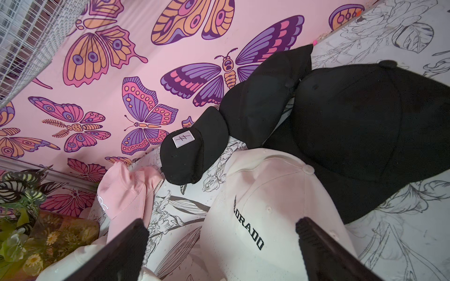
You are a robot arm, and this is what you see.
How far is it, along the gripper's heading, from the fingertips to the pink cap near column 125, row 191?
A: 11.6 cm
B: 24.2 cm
B
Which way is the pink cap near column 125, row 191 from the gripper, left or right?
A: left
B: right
A
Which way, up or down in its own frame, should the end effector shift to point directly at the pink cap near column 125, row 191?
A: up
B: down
B
